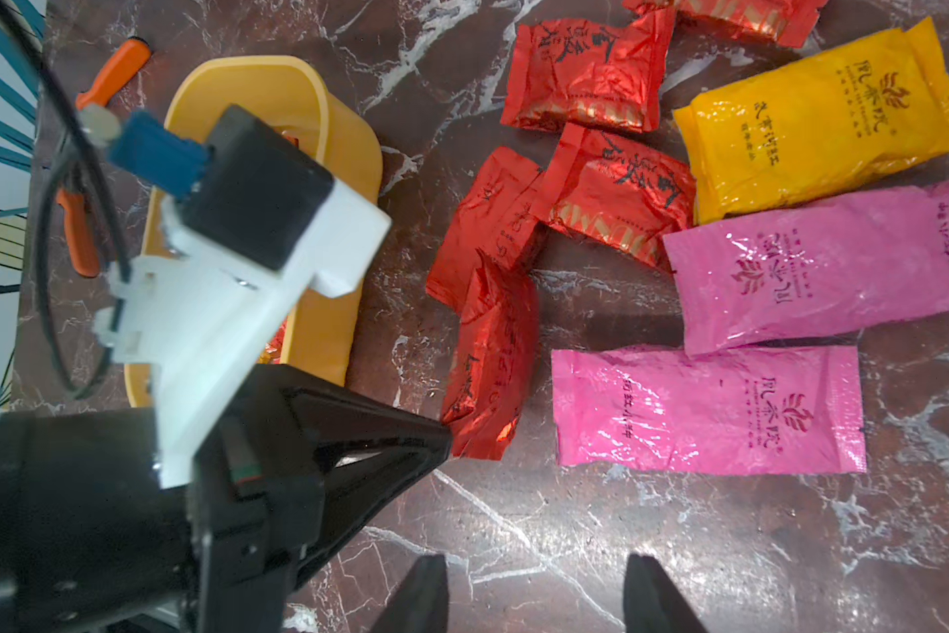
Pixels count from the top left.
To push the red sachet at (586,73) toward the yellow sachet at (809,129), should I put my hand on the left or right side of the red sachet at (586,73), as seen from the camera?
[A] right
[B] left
B
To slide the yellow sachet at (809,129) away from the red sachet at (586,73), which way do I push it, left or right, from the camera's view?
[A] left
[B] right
B
